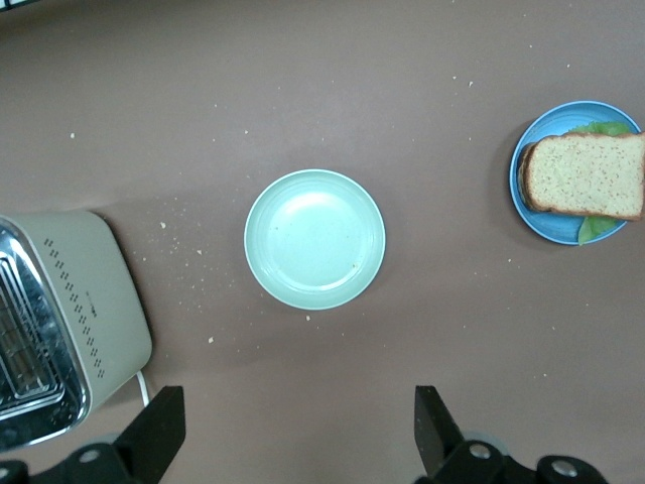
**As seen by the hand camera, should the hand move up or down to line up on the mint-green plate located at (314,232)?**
up

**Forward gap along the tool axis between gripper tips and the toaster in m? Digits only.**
0.248

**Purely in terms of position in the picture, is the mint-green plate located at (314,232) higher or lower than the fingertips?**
higher

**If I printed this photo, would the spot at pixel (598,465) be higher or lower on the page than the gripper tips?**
lower

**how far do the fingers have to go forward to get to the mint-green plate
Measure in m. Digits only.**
0.407

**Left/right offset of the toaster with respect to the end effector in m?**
left: 0.260

